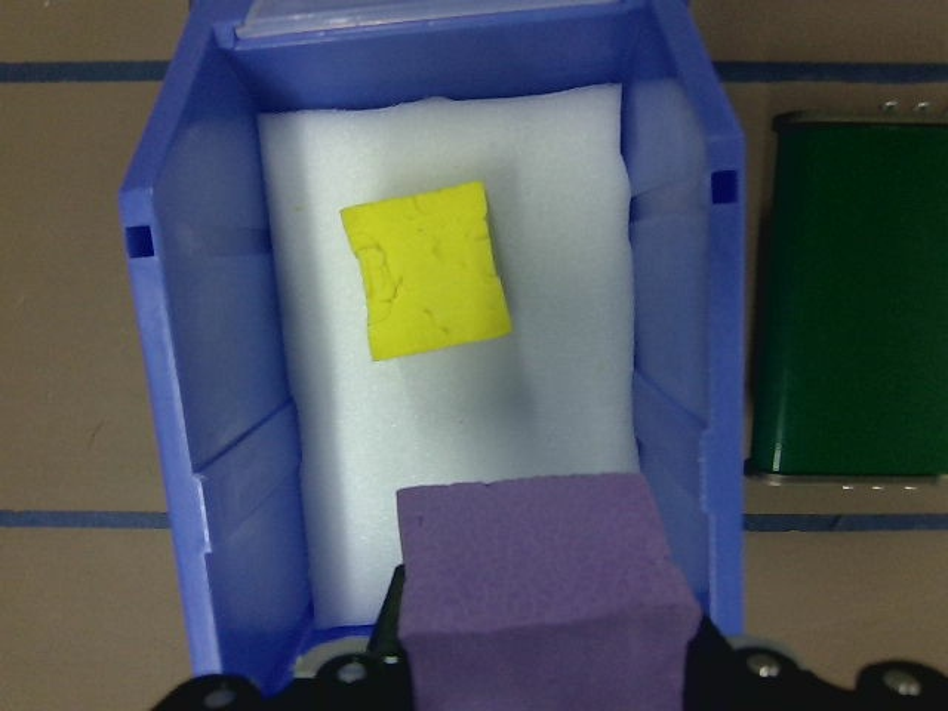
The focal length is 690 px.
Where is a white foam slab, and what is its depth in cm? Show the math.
Position in the image: (528, 403)
Endpoints: (289, 371), (631, 339)
Apparent span = √((631 - 289)² + (371 - 339)²) = 343 px
Actual span ≈ 16.9 cm
Depth = focal length × actual span / apparent span = 690 × 16.9 / 343 = 34.0 cm
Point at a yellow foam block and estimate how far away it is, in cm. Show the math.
Position in the image: (422, 251)
Endpoints: (412, 197), (442, 347)
Apparent span = √((442 - 412)² + (347 - 197)²) = 153 px
Actual span ≈ 6.1 cm
Depth = focal length × actual span / apparent span = 690 × 6.1 / 153 = 27.5 cm
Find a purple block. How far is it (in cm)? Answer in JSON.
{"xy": [548, 600], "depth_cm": 13.6}
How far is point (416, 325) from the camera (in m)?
0.278
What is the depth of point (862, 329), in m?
0.298
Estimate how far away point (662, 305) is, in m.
0.283
